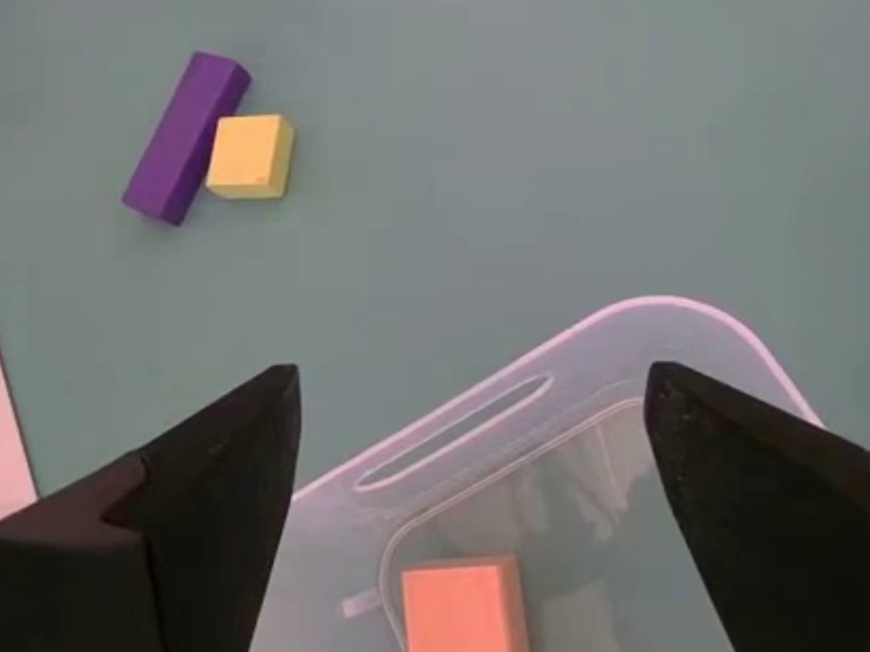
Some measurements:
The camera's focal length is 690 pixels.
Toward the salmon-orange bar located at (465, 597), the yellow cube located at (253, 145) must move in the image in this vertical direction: down.
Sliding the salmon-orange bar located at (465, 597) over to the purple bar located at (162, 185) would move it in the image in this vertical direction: up.
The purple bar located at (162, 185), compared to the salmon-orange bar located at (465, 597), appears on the left side in the image.
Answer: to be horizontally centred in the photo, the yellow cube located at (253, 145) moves right.
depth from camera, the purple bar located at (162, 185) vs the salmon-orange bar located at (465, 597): farther
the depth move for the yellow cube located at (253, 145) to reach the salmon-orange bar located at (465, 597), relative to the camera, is closer
